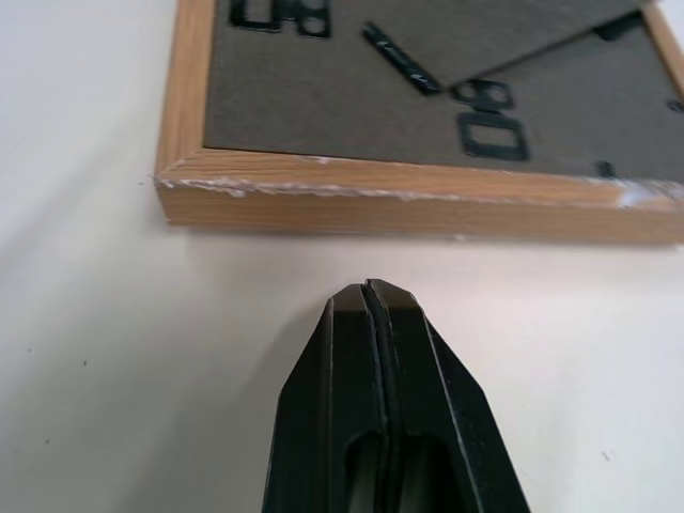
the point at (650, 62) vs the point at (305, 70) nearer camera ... point at (305, 70)
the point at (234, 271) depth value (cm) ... 10.6
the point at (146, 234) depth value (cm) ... 11.0
